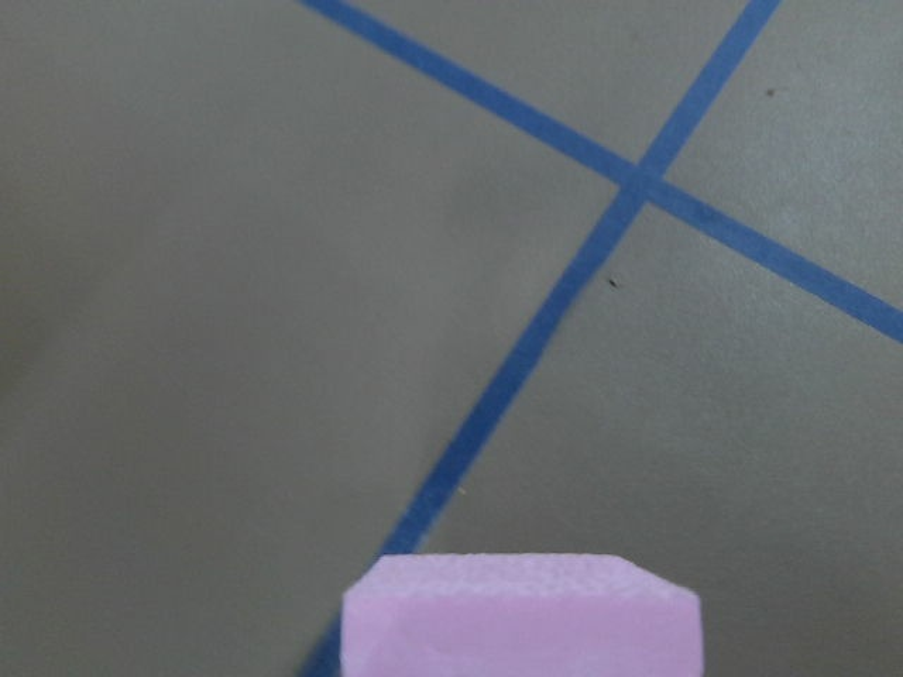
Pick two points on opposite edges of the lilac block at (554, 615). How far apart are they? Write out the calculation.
Real size ≈ 5.8 cm
Edges: (343, 615), (699, 615)
Apparent size = 699 - 343 = 356 px
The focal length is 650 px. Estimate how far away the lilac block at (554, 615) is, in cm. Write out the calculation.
Distance from the camera = focal length * real size / apparent size = 650 * 5.8 / 356 = 10.6 cm
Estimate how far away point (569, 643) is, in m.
0.104
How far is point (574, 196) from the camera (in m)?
0.236
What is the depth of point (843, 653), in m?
0.193
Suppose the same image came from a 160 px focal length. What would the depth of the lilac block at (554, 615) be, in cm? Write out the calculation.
Distance from the camera = focal length * real size / apparent size = 160 * 5.8 / 356 = 2.6 cm
